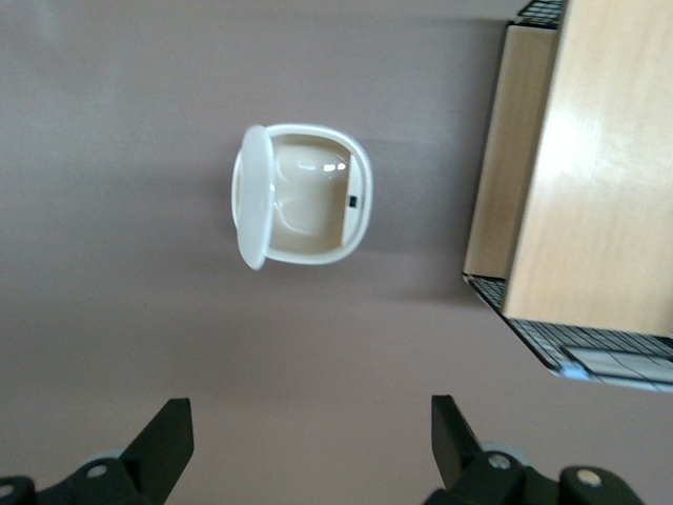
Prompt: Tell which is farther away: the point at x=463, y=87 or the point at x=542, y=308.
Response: point at x=463, y=87

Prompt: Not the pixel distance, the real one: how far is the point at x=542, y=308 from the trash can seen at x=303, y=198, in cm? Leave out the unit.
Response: 29.8

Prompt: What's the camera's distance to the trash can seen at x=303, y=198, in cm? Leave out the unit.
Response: 51.3

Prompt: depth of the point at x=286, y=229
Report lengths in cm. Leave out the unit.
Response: 51.9

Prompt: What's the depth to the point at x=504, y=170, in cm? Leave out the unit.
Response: 48.3

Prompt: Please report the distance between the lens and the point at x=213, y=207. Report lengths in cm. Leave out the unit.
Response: 52.4

